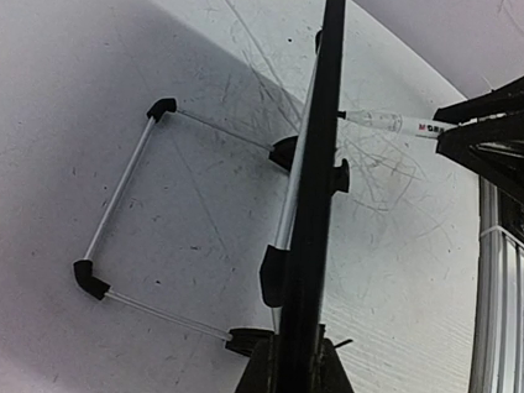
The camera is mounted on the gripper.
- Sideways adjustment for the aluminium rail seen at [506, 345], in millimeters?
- right by 213mm
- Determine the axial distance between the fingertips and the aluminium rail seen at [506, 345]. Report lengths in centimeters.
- 17.2cm
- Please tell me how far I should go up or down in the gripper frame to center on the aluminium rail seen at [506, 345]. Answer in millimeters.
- down by 257mm
